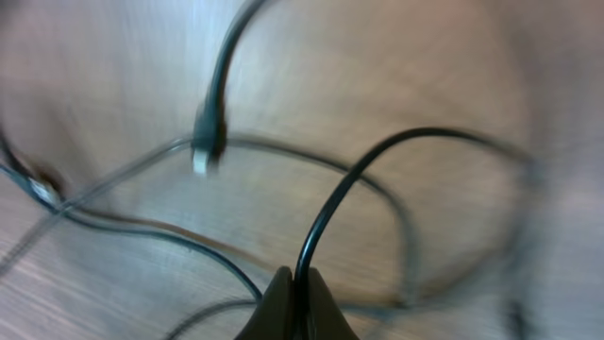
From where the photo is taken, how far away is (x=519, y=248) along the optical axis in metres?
0.119

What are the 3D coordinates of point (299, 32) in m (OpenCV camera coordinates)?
(0.000, -0.056, 0.126)

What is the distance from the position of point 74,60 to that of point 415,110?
0.178 m

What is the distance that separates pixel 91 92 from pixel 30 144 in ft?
0.214

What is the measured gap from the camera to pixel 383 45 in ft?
0.387

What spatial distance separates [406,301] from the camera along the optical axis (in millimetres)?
139

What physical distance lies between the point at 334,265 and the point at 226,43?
114mm

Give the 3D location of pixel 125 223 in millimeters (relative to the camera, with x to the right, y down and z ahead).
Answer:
(-103, 32, 181)

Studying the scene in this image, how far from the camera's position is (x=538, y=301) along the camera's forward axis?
122 mm

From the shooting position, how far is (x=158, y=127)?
6.24 inches

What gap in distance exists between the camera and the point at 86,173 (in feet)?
0.595

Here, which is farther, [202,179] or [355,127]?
[202,179]

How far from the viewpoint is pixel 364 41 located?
0.119 metres

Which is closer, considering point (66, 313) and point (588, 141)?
point (588, 141)

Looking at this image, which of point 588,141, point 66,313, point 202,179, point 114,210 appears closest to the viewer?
point 588,141

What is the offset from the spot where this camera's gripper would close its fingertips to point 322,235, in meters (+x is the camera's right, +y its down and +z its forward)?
(0.011, -0.004, 0.049)

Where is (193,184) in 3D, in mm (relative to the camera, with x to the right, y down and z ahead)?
(-55, 8, 160)

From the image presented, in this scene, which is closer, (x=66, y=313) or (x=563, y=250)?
(x=563, y=250)

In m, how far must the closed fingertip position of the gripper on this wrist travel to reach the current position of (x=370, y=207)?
0.053

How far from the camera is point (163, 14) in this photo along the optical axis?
0.469 ft

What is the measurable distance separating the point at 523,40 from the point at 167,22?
0.147 metres

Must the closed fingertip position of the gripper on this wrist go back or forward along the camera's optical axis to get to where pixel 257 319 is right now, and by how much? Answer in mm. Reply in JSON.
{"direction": "back", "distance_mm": 33}

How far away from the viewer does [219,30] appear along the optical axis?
0.137 meters

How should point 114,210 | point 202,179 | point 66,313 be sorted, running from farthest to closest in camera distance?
point 66,313 > point 114,210 > point 202,179

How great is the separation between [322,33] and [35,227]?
229mm

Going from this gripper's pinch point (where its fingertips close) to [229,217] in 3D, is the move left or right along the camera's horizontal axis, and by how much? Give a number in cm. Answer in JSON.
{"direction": "left", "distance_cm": 3.5}
